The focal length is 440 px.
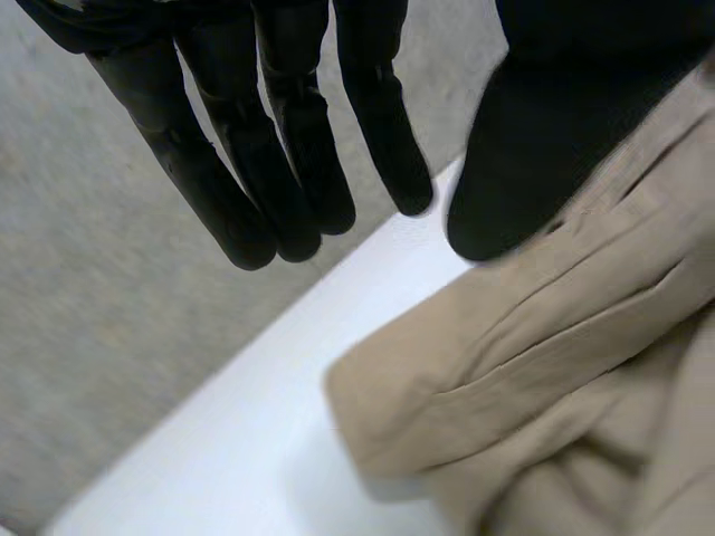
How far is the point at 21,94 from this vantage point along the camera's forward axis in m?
0.55

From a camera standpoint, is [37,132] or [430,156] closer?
[37,132]

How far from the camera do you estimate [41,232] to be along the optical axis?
57.1cm

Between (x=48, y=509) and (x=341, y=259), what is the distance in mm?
556

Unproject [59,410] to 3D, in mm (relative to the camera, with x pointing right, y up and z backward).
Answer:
(-410, -191, -596)

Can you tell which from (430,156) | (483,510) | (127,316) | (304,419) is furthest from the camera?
(430,156)

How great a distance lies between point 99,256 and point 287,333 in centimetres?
28.2

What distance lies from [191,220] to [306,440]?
1.276 feet

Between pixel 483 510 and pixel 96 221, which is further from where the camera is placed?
pixel 96 221

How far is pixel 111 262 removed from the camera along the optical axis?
2.008ft

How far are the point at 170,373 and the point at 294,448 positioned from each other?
0.32 meters

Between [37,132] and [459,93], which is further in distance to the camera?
[459,93]

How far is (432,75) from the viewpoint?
2.717ft

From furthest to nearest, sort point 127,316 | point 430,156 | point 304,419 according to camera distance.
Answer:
point 430,156
point 127,316
point 304,419

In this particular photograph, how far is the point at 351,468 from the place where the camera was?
1.190 ft

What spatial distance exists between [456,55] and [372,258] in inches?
18.12

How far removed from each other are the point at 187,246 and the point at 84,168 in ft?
0.55

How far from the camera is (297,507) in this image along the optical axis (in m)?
0.36

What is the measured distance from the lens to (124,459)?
2.060 ft

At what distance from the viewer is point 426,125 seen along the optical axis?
832mm

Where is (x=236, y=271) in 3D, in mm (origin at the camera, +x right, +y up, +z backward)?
(-194, 0, -695)

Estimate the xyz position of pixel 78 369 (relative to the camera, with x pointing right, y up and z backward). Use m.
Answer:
(-0.388, -0.135, -0.604)

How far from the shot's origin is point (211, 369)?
688mm
